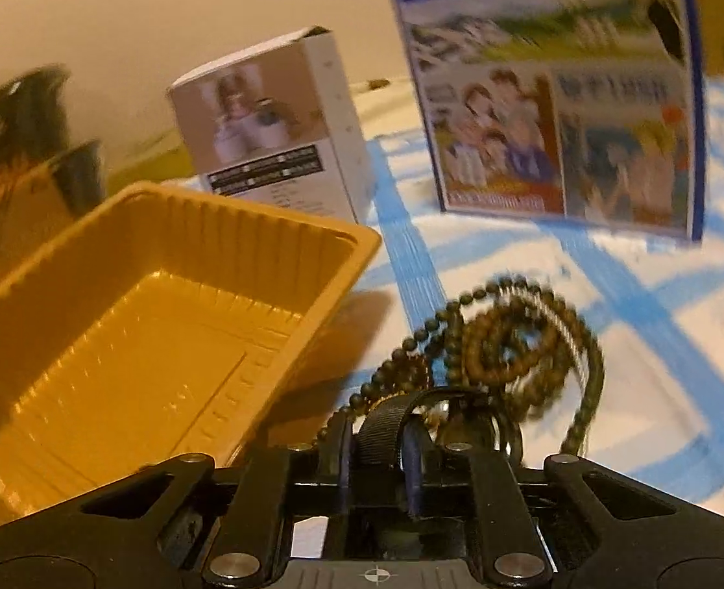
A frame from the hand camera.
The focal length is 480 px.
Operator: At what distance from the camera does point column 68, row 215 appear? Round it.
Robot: roughly 38 cm
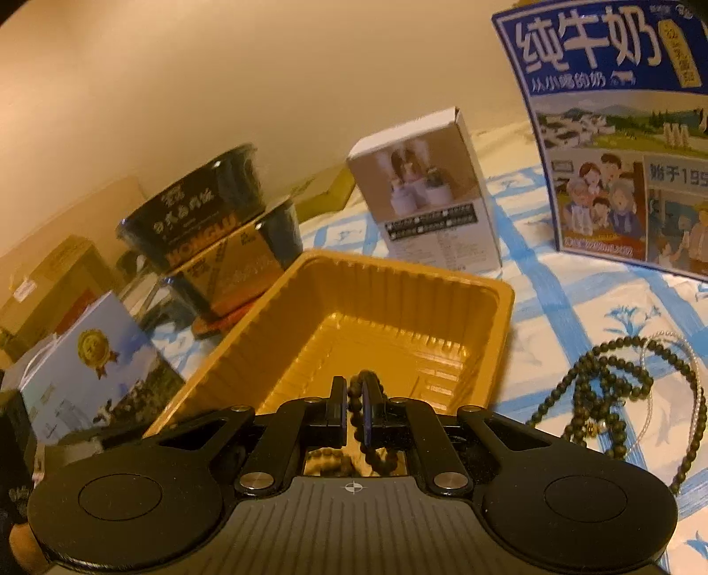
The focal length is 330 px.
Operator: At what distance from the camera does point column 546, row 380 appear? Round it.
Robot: roughly 22 cm
